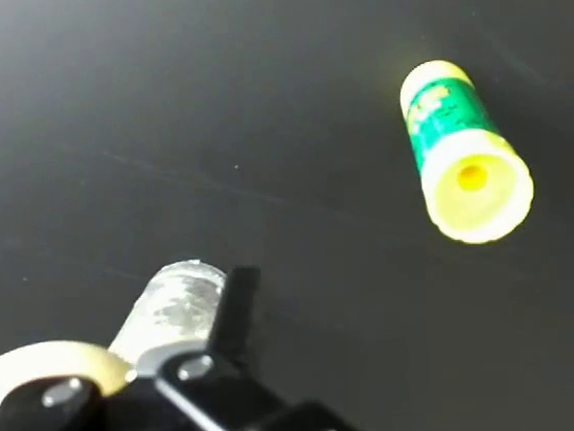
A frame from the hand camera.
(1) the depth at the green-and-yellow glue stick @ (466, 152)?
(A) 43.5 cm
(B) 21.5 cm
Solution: B
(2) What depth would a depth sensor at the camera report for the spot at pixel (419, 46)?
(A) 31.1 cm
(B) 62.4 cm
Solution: A
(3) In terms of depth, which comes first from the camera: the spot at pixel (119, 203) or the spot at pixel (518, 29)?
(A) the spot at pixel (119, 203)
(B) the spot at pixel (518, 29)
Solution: B
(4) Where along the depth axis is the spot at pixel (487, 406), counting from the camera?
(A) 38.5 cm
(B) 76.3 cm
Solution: A
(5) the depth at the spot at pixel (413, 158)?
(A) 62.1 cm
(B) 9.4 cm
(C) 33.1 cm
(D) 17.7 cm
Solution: C
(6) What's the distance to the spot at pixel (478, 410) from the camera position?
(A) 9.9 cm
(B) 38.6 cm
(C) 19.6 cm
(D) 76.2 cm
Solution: B
